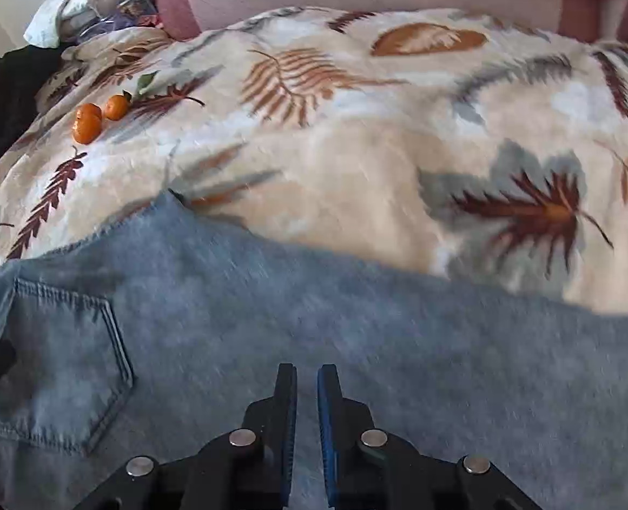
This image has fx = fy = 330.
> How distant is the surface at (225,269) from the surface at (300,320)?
5.1 cm
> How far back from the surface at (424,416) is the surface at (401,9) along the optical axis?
27.7 cm
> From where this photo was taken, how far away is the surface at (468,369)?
13.2 cm
